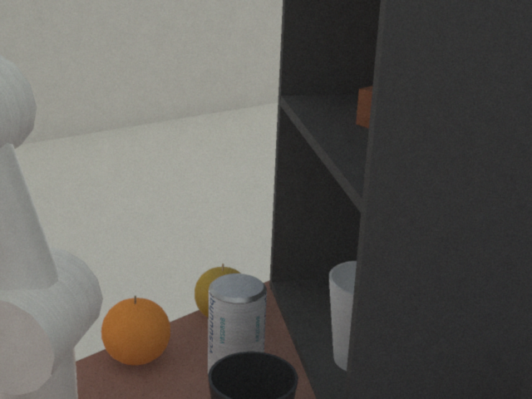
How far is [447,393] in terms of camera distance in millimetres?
823

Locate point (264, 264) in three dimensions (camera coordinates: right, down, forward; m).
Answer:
(-0.005, 0.250, 3.102)

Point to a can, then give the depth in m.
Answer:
[235,316], 0.898 m

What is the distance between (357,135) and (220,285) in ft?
0.750

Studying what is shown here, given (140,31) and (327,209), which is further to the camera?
(140,31)

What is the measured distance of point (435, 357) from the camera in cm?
80.3

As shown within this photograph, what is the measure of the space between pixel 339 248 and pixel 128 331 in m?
0.354

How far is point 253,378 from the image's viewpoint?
83.0cm

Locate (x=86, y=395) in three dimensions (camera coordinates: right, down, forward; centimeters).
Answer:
(-20.4, 22.3, 92.1)

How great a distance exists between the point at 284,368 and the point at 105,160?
3.415m

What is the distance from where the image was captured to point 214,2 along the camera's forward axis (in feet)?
15.365

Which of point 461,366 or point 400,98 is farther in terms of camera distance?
point 461,366

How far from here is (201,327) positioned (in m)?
1.063

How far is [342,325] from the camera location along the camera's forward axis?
934mm

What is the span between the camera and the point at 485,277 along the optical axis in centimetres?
77.7

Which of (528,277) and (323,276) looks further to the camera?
(323,276)

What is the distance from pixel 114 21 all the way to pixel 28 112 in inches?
150.77

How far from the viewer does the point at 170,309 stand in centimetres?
276.5
